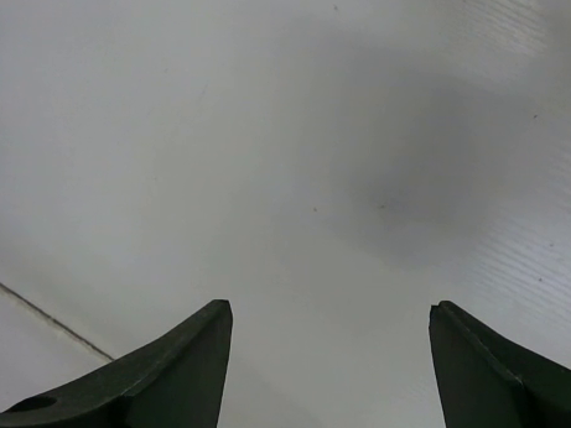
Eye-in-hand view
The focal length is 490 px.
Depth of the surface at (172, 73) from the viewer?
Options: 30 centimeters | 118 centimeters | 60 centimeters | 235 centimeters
30 centimeters
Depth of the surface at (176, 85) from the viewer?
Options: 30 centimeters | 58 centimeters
30 centimeters
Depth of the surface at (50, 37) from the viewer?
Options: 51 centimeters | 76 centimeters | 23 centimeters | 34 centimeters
34 centimeters
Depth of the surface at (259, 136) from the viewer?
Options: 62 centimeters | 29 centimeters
29 centimeters
